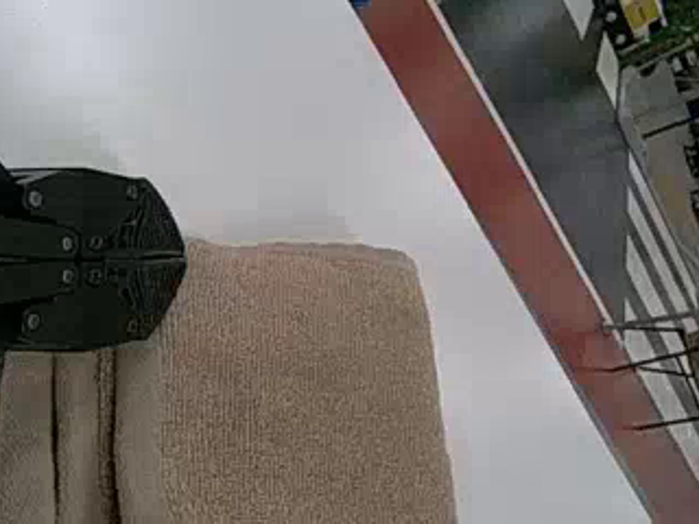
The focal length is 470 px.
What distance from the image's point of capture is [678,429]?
3.528 metres

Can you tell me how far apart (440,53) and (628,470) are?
247.4cm

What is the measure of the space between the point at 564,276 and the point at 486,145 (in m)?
0.916

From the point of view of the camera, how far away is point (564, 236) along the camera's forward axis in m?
2.933

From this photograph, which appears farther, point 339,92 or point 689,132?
point 689,132

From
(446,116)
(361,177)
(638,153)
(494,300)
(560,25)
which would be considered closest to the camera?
(361,177)

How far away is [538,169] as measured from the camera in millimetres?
2916

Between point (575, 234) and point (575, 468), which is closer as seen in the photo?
point (575, 468)

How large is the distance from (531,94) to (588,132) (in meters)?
1.142

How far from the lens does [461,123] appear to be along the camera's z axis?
7.628 ft

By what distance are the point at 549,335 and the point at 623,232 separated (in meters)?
2.092

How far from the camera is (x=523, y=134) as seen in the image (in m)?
2.894

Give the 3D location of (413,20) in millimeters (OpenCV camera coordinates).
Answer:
(307, -1154, 2253)

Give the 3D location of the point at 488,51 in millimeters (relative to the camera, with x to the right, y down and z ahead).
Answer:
(835, -1271, 2856)

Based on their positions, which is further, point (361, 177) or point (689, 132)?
point (689, 132)

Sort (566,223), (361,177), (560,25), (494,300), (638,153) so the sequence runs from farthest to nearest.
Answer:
(638,153)
(560,25)
(566,223)
(494,300)
(361,177)

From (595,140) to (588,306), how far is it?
191.3 cm

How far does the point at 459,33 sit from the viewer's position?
261.7 centimetres

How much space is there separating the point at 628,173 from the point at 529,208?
271.0cm

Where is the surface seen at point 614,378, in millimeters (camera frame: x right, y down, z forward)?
(1604, 708, 2888)

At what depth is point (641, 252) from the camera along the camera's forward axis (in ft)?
13.724

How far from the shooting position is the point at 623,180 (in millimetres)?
4446

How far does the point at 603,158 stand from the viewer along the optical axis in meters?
4.142
